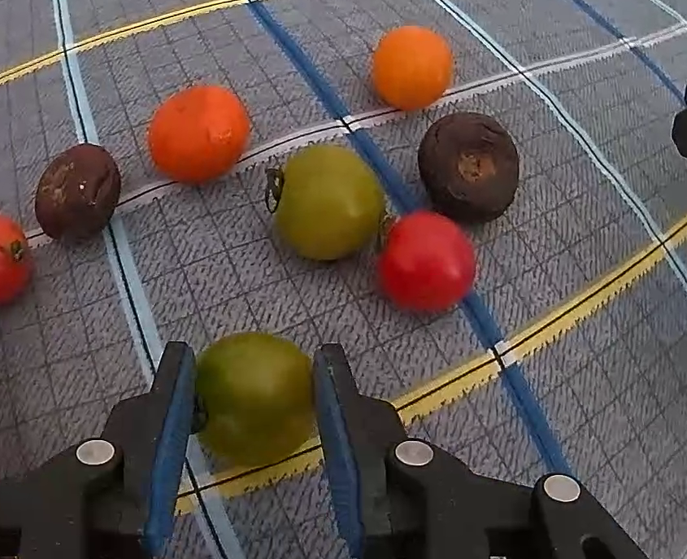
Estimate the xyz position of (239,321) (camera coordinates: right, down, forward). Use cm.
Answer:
(-3.3, 1.4, 15.8)

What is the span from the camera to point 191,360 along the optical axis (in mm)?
117

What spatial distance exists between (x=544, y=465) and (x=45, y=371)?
16.5cm

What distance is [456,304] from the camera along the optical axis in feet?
0.549

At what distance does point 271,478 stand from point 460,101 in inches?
6.84

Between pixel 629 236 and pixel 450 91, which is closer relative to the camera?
pixel 629 236

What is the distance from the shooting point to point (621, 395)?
0.519 feet

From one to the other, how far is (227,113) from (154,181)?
4.1 centimetres

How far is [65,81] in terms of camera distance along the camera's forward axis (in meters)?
0.200

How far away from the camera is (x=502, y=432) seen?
0.149 metres

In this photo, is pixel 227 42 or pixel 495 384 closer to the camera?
pixel 495 384

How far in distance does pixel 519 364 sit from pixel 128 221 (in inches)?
5.79

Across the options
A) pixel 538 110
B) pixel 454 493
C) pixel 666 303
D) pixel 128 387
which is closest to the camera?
pixel 454 493

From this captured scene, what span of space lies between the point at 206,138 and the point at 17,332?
0.313 ft

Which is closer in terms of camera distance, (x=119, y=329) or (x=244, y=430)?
(x=244, y=430)

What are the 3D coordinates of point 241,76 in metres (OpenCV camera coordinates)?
(-0.044, -0.091, 0.208)

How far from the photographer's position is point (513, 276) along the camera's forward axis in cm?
17.5

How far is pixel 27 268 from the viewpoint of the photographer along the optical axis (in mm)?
146

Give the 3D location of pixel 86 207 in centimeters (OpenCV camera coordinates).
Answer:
(-8.6, -2.3, 15.0)

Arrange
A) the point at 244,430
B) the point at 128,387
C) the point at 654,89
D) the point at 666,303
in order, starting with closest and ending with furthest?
the point at 244,430 → the point at 128,387 → the point at 666,303 → the point at 654,89

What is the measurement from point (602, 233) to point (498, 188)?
2.27 inches

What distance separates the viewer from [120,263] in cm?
16.2

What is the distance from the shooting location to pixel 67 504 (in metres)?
0.063
